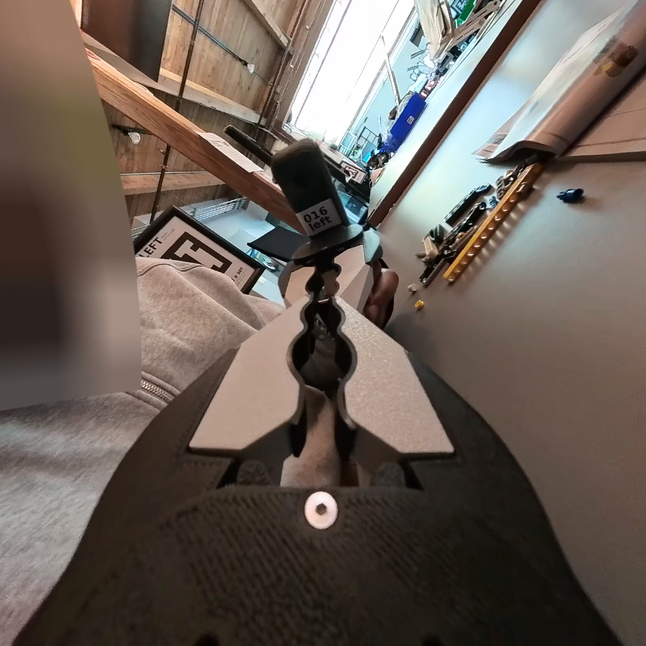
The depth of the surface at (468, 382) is 15.0 cm.
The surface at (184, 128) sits 176.8 cm from the camera.
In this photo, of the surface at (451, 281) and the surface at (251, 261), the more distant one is the surface at (251, 261).
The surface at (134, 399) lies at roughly 23.7 cm from the camera.
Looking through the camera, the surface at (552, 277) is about 13.9 cm away.
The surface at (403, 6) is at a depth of 447.0 cm.
